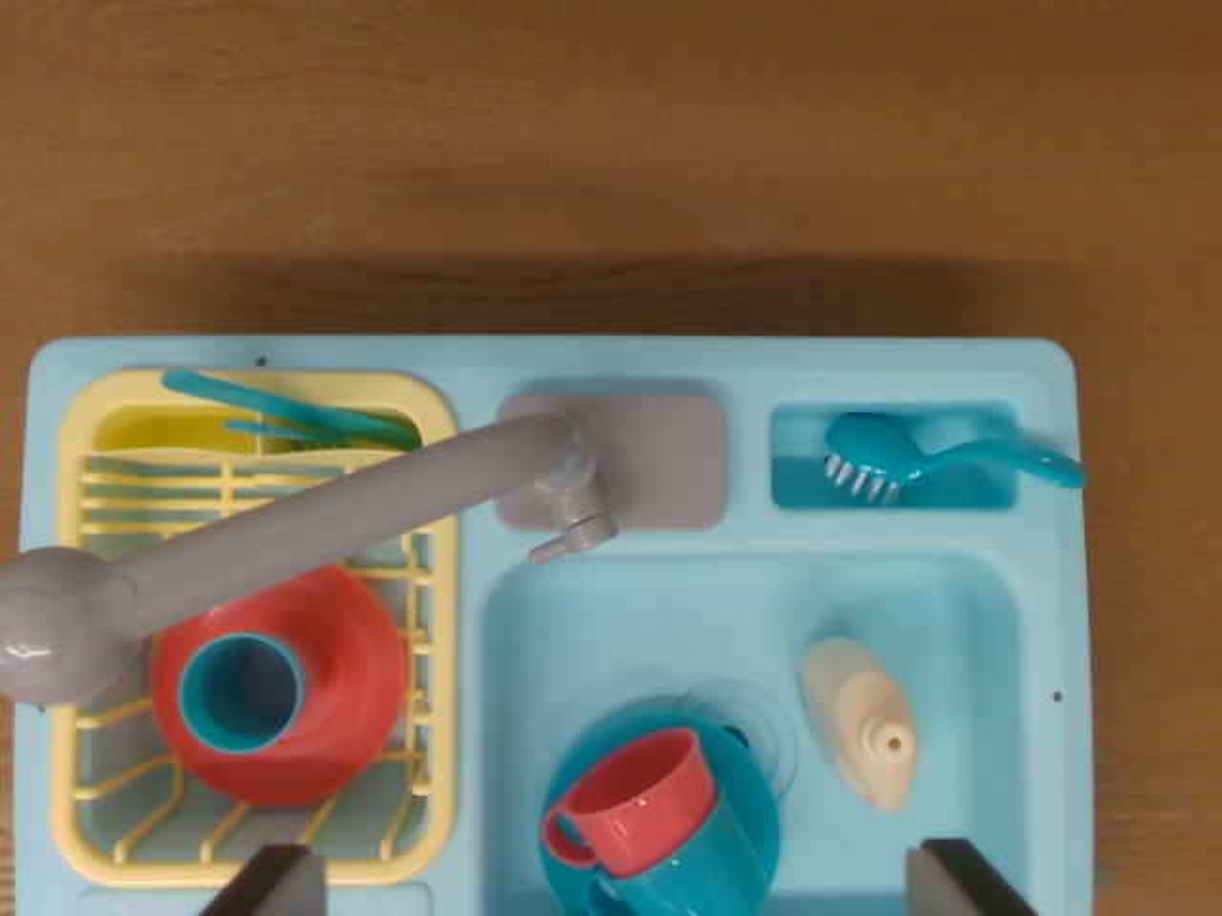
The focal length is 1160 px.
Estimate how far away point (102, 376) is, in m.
0.424
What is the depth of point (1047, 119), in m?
0.546
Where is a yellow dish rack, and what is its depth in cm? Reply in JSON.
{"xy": [115, 497], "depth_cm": 44.0}
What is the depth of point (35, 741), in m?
0.415
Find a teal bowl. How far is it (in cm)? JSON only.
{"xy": [760, 798], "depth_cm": 46.9}
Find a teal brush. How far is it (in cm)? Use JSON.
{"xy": [936, 458], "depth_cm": 44.0}
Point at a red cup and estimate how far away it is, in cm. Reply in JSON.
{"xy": [634, 804], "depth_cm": 42.5}
